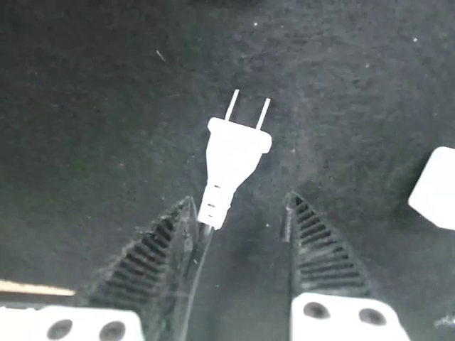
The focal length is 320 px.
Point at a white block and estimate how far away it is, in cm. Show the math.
Location: (435, 189)
Opposite edges: (431, 154), (431, 222)
Size in pixels = 222 - 154 = 68 px
Actual size ≈ 2.9 cm
Depth = focal length * actual size / size in pixels = 320 * 2.9 / 68 = 13.6 cm
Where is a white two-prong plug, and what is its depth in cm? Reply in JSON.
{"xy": [233, 160], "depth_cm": 12.8}
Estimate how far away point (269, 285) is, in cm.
16.5
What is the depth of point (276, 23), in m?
0.120
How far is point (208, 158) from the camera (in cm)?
13.1
